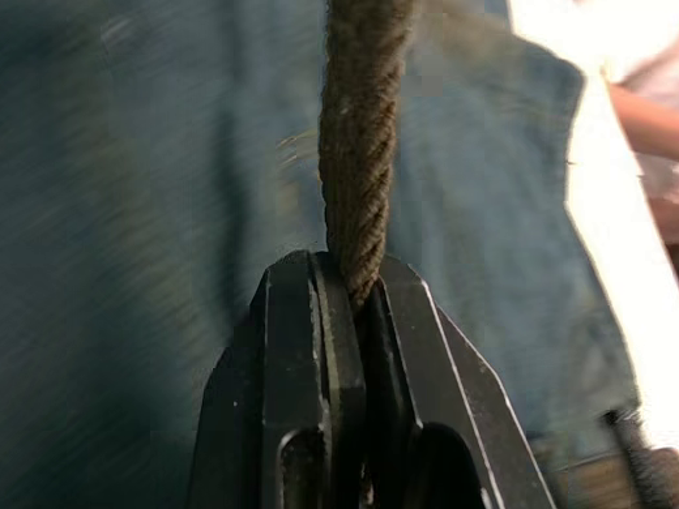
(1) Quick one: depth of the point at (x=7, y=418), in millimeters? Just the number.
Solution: 98
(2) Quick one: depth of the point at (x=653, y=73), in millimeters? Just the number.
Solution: 782
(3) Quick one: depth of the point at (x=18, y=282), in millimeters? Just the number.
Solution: 104
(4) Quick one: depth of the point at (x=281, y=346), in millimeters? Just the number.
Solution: 64
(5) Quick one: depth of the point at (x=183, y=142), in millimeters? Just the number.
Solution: 138
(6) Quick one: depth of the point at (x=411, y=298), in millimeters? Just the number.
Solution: 72
